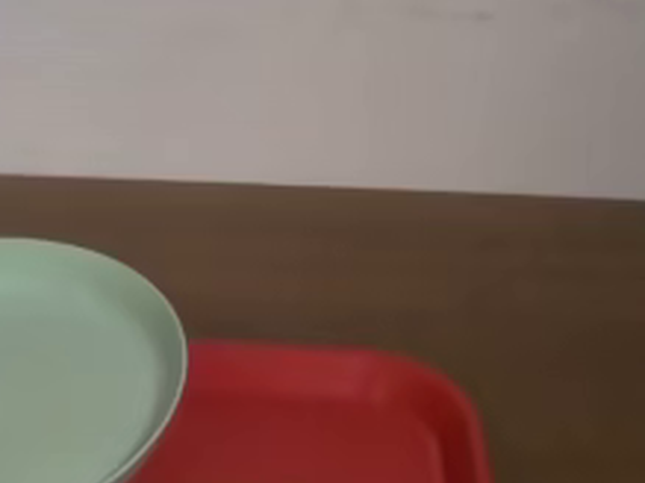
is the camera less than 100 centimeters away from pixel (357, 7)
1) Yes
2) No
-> 1
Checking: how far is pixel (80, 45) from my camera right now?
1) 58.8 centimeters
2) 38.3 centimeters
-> 1
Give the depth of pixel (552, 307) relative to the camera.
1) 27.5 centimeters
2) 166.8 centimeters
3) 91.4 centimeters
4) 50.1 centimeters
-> 4
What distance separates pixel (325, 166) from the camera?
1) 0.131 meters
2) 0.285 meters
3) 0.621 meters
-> 3
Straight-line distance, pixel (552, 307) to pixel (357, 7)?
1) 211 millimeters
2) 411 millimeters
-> 1
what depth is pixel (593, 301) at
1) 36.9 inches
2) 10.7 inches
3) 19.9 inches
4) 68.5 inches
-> 3
